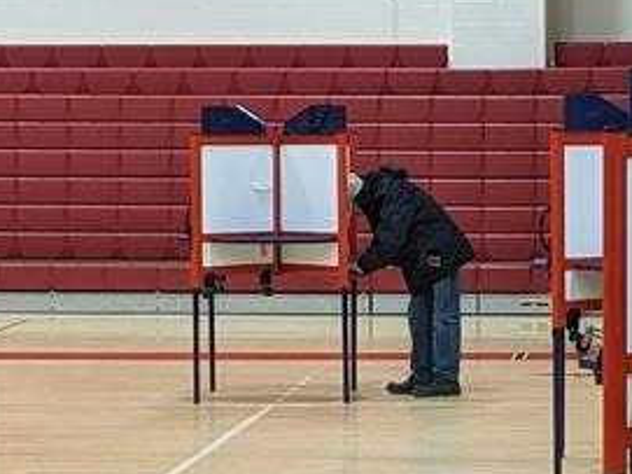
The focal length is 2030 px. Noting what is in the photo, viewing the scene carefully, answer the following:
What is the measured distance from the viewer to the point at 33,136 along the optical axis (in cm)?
1793

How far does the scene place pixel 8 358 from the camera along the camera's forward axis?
14.0 m

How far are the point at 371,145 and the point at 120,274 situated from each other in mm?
2446

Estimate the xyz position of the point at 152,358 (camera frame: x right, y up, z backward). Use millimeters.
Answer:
(-1125, -838, -14133)

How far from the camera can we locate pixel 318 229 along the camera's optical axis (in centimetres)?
1123

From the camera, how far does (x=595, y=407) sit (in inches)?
448

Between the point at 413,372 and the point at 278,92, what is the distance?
6516 millimetres

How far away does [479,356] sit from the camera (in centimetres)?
1423

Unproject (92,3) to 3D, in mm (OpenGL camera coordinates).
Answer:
(-2125, 2219, -19403)

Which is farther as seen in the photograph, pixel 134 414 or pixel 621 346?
pixel 134 414

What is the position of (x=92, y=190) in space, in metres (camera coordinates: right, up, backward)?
(-1.96, 0.41, -17.92)

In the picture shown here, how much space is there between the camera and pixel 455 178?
17.6m

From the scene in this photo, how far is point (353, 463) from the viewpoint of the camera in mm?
9324

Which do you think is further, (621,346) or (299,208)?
(299,208)

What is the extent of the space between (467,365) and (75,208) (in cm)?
551

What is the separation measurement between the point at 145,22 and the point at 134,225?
2.43 meters

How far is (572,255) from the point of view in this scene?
9.01m

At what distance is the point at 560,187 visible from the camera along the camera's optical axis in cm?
893

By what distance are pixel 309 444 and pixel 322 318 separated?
23.4ft

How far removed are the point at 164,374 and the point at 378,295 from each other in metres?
4.19
